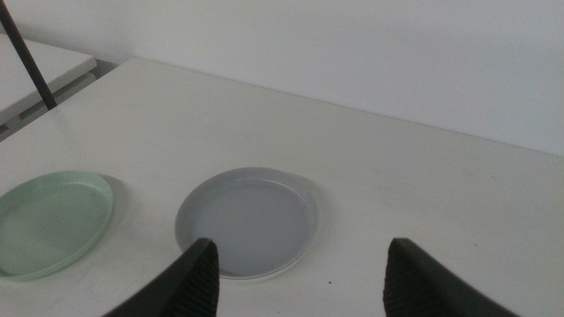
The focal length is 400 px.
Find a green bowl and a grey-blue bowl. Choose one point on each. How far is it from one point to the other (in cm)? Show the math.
Green bowl: at (53, 221), depth: about 56.3 cm
Grey-blue bowl: at (248, 221), depth: about 52.8 cm
Difference in the image plane: about 27.6 cm
Depth difference = 56.3 - 52.8 = 3.5 cm
Distance = sqrt(difference in the image plane^2 + depth difference^2) = sqrt(27.6^2 + 3.5^2) = 27.8 cm
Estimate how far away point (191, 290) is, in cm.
8.9
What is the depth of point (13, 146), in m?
0.693
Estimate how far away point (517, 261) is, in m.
0.472
